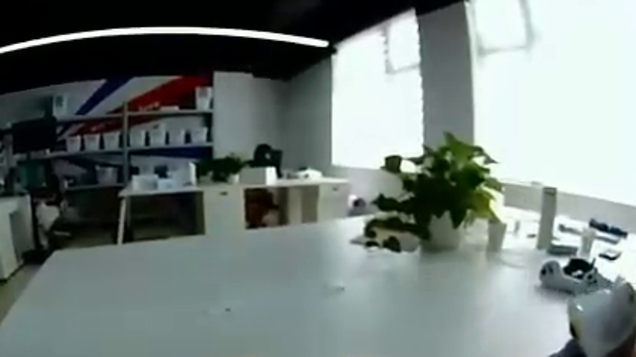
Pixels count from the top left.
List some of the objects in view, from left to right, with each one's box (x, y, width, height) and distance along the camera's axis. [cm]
white storage bin: [97, 166, 22, 19], 393.1 cm
white storage bin: [128, 129, 19, 18], 409.9 cm
white storage bin: [148, 126, 20, 21], 421.9 cm
white storage bin: [195, 86, 18, 24], 444.2 cm
white cabinet: [202, 185, 43, 51], 293.6 cm
white storage bin: [240, 166, 36, 19], 312.1 cm
white cabinet: [302, 182, 47, 40], 330.8 cm
green potted plant: [364, 133, 138, 118], 91.0 cm
white cup: [486, 221, 22, 32], 85.6 cm

